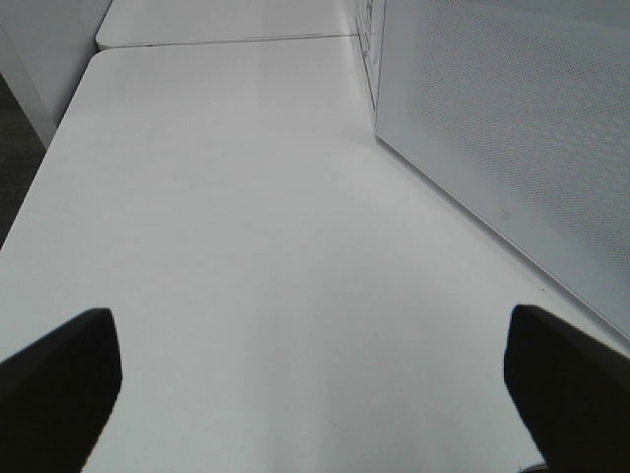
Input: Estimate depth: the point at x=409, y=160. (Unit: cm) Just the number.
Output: 50.5
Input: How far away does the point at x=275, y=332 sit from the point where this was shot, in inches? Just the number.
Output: 15.4
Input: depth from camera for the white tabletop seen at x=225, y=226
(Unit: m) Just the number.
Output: 0.467
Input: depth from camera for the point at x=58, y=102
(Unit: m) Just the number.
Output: 0.597
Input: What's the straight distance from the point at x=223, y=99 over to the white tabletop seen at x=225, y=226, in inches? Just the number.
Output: 8.0
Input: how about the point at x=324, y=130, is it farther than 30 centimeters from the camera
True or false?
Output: true
